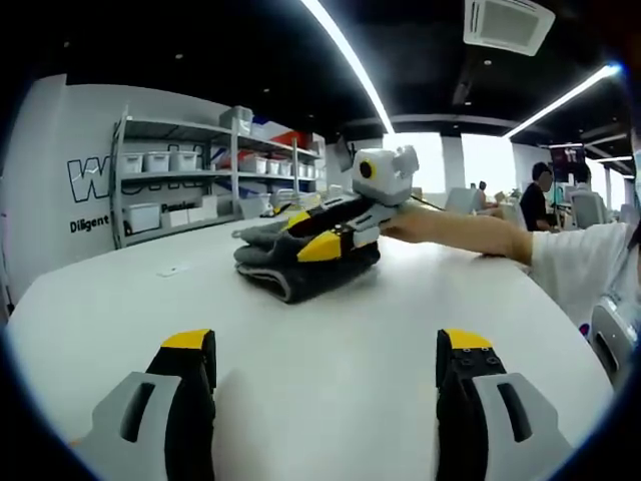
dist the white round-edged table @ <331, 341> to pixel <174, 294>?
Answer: About 0.228 m, straight-line.
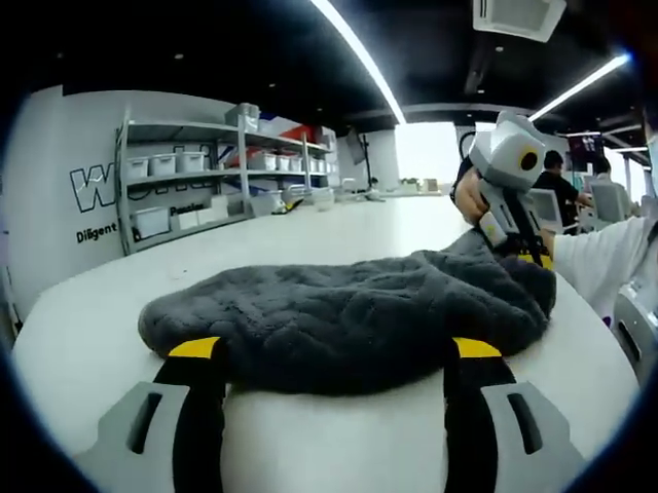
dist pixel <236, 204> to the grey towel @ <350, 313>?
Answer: About 2.834 m, straight-line.
